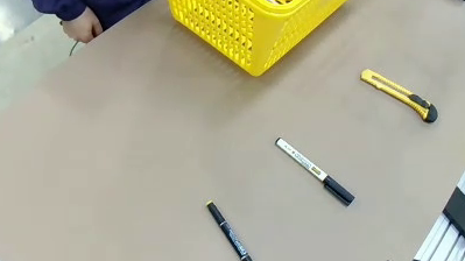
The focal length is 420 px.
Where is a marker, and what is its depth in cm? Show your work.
Pixel: (344, 196)
Opposite edges: (278, 138), (351, 202)
Apparent span = sqrt((351 - 278)^2 + (202 - 138)^2) = 97 px
Actual span: about 13.7 cm
Distance = focal length * actual span / apparent span = 420 * 13.7 / 97 = 59.3 cm
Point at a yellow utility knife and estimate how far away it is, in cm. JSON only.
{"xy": [427, 110], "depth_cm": 64.6}
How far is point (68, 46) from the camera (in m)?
1.742
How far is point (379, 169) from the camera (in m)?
0.601
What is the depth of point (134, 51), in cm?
65.4
